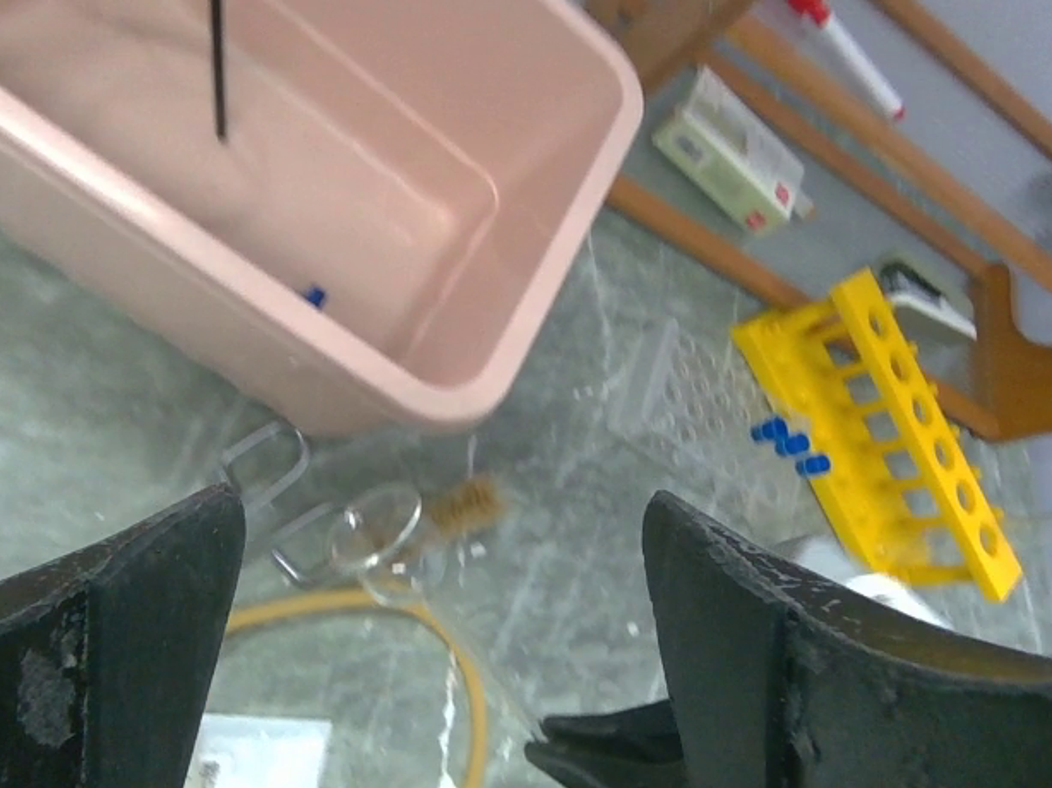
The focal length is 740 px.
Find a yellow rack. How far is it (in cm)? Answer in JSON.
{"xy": [789, 338], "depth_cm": 54.3}
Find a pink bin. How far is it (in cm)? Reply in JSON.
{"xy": [400, 184], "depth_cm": 43.3}
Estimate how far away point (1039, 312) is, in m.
0.652
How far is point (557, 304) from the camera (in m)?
0.474
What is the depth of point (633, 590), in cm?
44.6
